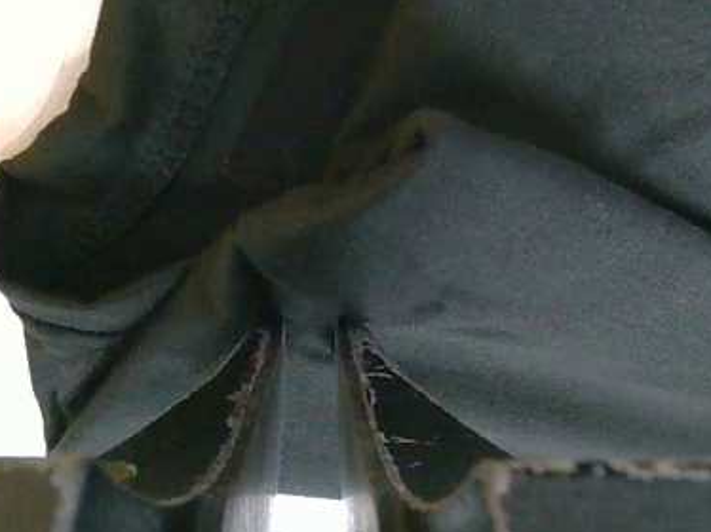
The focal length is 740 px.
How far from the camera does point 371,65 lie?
11.3 cm

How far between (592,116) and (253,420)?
6.9 cm

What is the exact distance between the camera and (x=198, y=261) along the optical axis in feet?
0.40

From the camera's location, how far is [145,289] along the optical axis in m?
0.12

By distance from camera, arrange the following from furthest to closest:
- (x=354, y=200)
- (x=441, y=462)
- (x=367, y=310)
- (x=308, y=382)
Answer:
(x=308, y=382) → (x=367, y=310) → (x=354, y=200) → (x=441, y=462)

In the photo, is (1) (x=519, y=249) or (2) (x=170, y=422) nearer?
(2) (x=170, y=422)

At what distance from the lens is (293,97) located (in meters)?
0.12

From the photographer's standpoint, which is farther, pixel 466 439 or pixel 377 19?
pixel 377 19

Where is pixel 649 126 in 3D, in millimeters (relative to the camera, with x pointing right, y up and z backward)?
(46, 22, -116)

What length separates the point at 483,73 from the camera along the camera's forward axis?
10.9cm

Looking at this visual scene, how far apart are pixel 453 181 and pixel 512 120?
0.02m

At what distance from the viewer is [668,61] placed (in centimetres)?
10.9

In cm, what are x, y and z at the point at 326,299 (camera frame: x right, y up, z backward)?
(-0.5, -0.5, -12.5)

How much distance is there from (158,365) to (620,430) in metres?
0.10

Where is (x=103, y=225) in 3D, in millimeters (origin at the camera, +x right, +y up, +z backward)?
(-43, 7, -126)

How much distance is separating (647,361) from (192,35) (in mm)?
106

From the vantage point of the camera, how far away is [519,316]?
0.435 ft

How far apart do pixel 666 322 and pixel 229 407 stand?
0.08m

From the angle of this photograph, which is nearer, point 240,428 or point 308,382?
point 240,428

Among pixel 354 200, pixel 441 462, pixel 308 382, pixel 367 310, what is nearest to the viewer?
pixel 441 462

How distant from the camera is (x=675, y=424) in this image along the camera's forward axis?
0.553ft

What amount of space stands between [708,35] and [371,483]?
0.08 m

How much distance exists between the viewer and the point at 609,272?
0.13m
